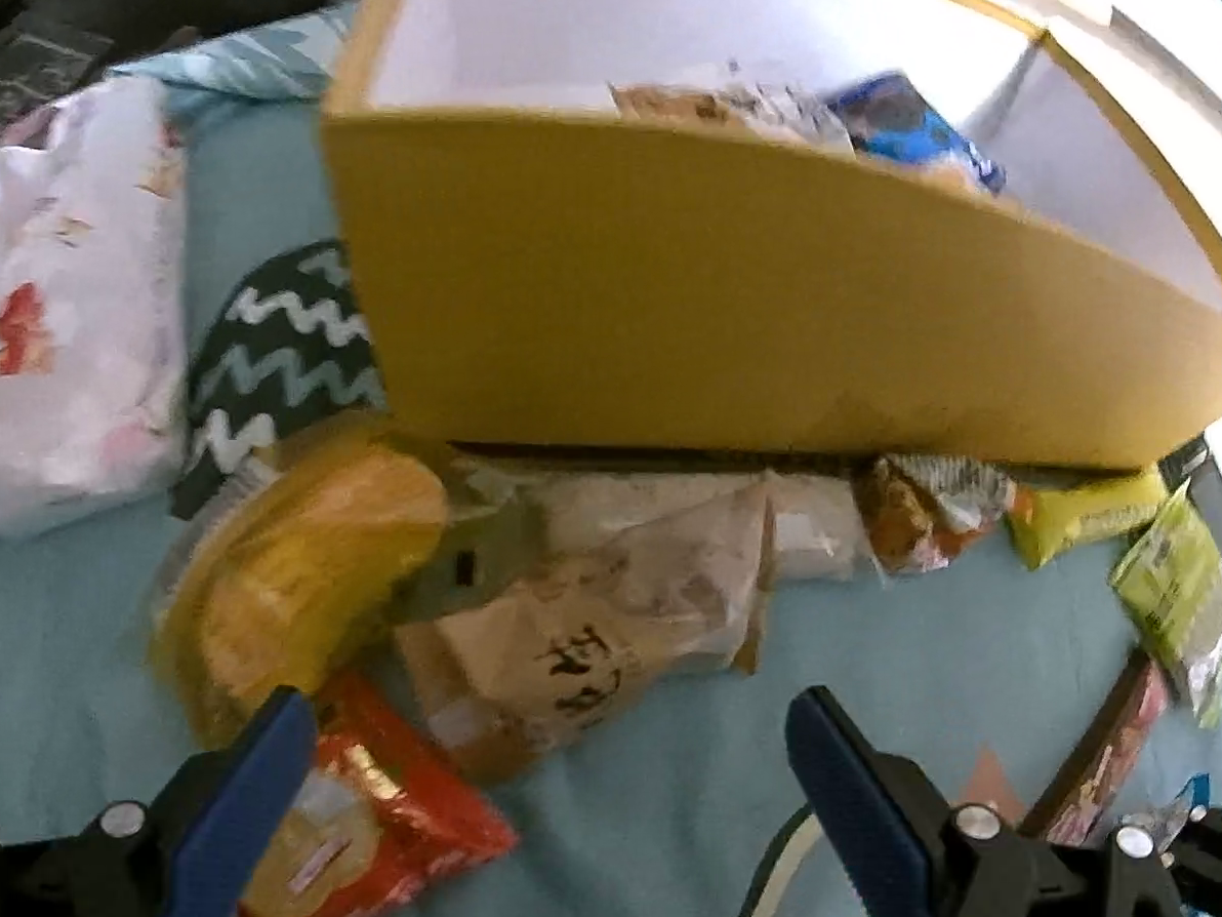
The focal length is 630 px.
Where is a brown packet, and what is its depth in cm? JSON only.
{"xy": [511, 677], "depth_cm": 12.1}
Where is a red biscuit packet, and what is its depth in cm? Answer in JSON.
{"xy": [380, 821], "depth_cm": 13.2}
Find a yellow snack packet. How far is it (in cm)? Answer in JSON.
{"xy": [1047, 519], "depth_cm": 17.9}
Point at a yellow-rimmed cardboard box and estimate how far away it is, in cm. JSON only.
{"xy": [579, 274], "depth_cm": 11.1}
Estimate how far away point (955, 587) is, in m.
0.19
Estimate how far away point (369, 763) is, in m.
0.14
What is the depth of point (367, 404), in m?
0.20
